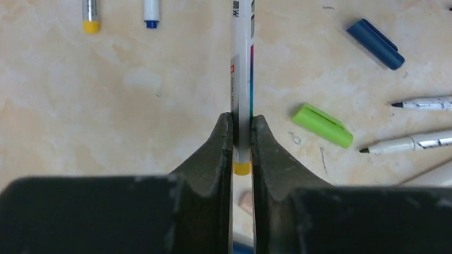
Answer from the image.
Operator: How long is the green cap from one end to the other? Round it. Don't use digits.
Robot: four centimetres
